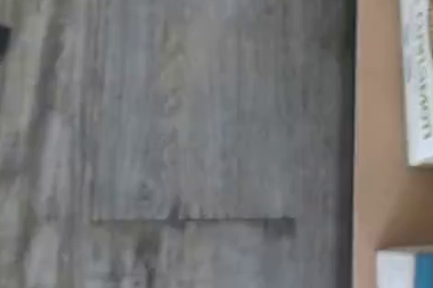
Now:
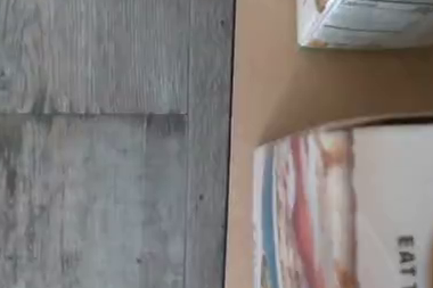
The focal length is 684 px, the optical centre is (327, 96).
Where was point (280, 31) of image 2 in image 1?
[392, 154]
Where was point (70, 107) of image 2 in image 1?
[200, 213]
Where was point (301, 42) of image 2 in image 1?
[412, 163]
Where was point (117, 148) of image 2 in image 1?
[239, 249]
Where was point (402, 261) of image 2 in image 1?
out of view
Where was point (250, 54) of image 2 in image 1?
[368, 172]
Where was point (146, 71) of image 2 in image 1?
[262, 181]
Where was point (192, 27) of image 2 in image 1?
[299, 144]
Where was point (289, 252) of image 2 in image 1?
out of view
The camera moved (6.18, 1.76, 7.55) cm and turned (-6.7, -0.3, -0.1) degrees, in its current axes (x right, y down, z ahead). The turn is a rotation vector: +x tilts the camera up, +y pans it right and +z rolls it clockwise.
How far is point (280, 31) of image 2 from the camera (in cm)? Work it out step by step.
Same point in image 1: (392, 154)
Lens distortion: small
Without the rotation = (392, 154) rotated by (6.7, 0.3, 0.1) degrees = (395, 74)
Shift in x = 395 − 280 = 115 px
Pixels from centre = 395 − 327 = 68 px
Depth = (focal length × move right − pixels from centre × move ahead) ÷ shift = (684 × 6.18 − 68 × 7.55) ÷ 115 = (4227.12 − 513.4) ÷ 115 = 3713.72 ÷ 115 = 32.3 cm
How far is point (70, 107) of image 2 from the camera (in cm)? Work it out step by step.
Same point in image 1: (200, 213)
Lens distortion: small
Without the rotation = (200, 213) rotated by (6.7, 0.3, 0.1) degrees = (205, 132)
Shift in x = 205 − 70 = 135 px
Pixels from centre = 205 − 327 = -122 px
Depth = (focal length × move right − pixels from centre × move ahead) ÷ shift = (684 × 6.18 − (-122) × 7.55) ÷ 135 = (4227.12 − (-921.1)) ÷ 135 = 5148.22 ÷ 135 = 38.1 cm
